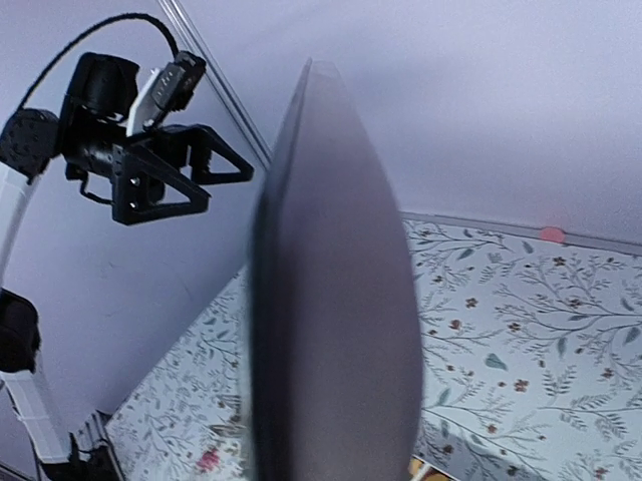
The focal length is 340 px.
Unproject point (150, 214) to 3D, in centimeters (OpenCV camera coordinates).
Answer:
(-14.0, -1.9, 25.6)

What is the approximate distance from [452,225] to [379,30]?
33.8 centimetres

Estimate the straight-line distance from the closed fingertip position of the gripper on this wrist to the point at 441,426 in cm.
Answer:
31.9

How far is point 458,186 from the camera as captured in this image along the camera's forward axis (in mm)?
536

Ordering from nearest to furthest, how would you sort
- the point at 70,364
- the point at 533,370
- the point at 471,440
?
1. the point at 471,440
2. the point at 533,370
3. the point at 70,364

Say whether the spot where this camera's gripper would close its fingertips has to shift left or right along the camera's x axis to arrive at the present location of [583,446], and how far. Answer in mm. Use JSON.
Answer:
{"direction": "right", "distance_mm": 266}

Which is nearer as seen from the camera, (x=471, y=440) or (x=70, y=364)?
(x=471, y=440)

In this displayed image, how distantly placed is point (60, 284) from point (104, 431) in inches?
12.79

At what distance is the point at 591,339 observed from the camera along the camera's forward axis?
309 mm

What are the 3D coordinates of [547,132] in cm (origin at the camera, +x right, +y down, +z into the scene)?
(29.4, -13.8, 36.5)

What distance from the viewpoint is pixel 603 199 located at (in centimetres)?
36.5

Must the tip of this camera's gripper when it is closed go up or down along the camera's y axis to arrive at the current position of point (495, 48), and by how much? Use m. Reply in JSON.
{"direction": "up", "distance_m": 0.282}

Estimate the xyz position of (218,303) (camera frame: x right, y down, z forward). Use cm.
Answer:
(-22.3, 13.9, 70.4)

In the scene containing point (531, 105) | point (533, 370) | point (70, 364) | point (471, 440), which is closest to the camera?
point (471, 440)

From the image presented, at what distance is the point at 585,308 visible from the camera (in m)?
0.339

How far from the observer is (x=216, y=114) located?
2.410ft

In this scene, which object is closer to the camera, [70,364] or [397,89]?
[397,89]

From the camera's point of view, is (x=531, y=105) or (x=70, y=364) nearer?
(x=531, y=105)

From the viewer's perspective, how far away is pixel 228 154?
0.333m

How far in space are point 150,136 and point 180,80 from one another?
5.9cm

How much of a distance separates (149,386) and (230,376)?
0.722 feet

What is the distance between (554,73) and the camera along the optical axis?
0.305 metres

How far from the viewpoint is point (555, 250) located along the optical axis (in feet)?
1.384

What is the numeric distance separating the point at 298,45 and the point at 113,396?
32.98 inches

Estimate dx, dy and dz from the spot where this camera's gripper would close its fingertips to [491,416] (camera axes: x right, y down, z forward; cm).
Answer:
(18.7, 14.6, 22.0)

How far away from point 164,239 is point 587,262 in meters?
0.785

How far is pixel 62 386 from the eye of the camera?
55.1 centimetres
